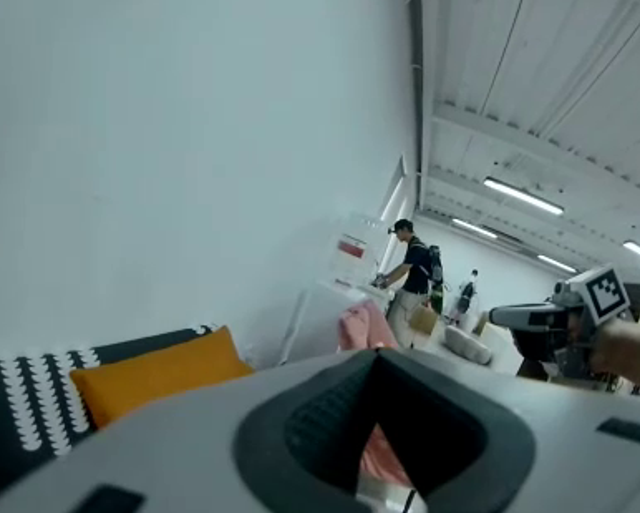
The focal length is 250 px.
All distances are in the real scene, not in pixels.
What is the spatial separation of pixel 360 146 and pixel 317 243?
2.250 ft

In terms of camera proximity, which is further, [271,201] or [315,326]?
[315,326]

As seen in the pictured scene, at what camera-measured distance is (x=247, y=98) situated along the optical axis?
0.659 metres

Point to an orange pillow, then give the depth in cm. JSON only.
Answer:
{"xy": [156, 369], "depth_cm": 63.5}

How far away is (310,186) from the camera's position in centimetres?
120.4

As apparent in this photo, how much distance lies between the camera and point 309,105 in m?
0.906

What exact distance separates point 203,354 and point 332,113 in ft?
3.637

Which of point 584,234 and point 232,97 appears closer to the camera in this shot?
point 232,97

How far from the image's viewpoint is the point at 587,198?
2132mm

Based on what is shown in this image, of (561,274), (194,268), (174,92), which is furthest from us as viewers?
(561,274)

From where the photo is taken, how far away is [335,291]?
4.787ft

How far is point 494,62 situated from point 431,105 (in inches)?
30.52

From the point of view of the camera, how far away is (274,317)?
1442 mm

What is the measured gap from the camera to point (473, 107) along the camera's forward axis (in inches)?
77.89

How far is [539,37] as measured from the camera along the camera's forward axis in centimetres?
88.5

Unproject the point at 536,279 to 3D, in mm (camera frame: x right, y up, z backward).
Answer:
(4178, -567, -3788)

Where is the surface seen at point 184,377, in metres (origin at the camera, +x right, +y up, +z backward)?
(-0.409, -0.360, -0.701)

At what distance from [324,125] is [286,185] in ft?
1.108
